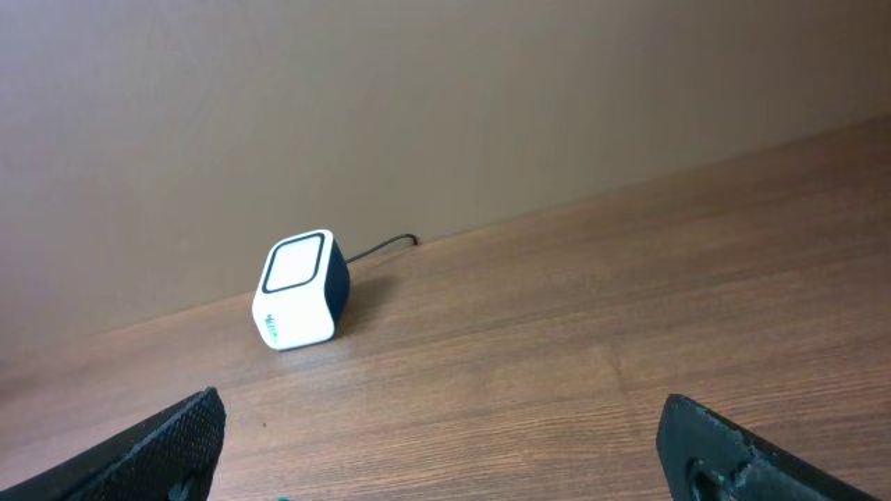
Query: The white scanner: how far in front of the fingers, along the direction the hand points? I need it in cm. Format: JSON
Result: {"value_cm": 35}
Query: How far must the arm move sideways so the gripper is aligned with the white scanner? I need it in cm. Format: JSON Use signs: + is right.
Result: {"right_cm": -16}
